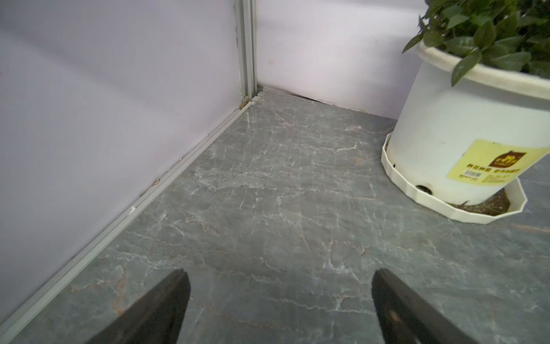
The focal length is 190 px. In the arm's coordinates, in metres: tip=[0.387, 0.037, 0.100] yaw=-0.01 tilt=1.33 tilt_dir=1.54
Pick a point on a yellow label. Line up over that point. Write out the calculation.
Yellow label: pixel (491, 162)
Going straight down, the gripper lands at: (271, 327)
Offset right in the picture ≈ 0.214 m
Offset up in the picture ≈ 0.109 m
Picture right, in the arm's axes = (cos(yaw), sin(yaw)) = (cos(-0.01), sin(-0.01)) = (1.000, -0.010)
Picture up, in the arm's axes = (-sin(yaw), cos(yaw)) = (0.010, 1.000)
Move = offset right × picture right + offset up × picture up = 0.214 × (1.000, -0.010) + 0.109 × (0.010, 1.000) = (0.215, 0.107) m
Target = tip + move = (0.387, 0.037) + (0.215, 0.107) = (0.602, 0.144) m
Distance to move = √(0.215² + 0.107²) = 0.240 m
Lined up to begin with (within 0.02 m)? 0.240 ≥ 0.02, so no
